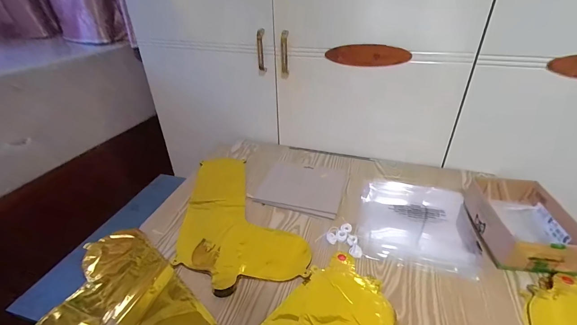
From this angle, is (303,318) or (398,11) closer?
(303,318)

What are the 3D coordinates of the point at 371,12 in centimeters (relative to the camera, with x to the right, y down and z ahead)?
(20.8, -37.4, 71.6)

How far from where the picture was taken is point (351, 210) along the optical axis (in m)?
0.628

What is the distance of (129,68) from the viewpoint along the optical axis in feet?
3.811

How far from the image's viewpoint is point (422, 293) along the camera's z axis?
461mm

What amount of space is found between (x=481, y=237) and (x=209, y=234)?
0.531m

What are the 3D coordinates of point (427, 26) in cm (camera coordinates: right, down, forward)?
(32.7, -32.1, 67.6)

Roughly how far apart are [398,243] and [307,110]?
1.477ft

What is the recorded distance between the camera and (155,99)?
1044 mm

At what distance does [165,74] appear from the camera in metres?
1.119

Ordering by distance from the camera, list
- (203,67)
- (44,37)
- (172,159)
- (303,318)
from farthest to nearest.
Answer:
1. (44,37)
2. (203,67)
3. (172,159)
4. (303,318)

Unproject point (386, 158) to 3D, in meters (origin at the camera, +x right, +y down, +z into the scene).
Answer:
(0.289, -0.011, 0.842)

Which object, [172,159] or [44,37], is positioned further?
[44,37]

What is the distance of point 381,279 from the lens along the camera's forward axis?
1.583 feet

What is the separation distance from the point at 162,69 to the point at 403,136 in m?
0.907

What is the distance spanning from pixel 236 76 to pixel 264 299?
4.002 feet

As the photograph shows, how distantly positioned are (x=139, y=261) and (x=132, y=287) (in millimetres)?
59

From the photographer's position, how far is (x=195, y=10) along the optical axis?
1245mm

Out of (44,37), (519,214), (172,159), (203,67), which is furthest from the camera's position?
(44,37)

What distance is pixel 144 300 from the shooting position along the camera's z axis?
45.7 centimetres

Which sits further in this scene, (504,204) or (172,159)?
(172,159)

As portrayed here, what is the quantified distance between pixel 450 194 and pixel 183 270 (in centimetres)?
59.5

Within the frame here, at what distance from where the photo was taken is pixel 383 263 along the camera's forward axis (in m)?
0.510
